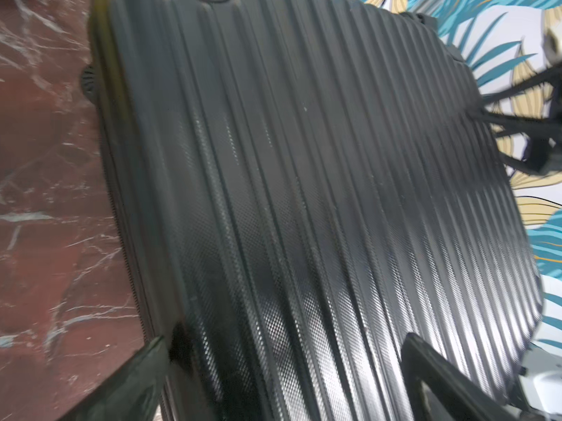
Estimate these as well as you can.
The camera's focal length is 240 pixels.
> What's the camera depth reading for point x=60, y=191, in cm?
25.0
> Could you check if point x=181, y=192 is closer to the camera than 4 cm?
no
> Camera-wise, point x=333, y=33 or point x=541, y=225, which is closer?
point x=333, y=33
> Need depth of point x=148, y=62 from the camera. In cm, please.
10.3
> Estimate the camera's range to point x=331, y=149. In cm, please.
14.3
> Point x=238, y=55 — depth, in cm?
12.5
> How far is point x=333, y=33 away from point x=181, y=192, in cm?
15.0
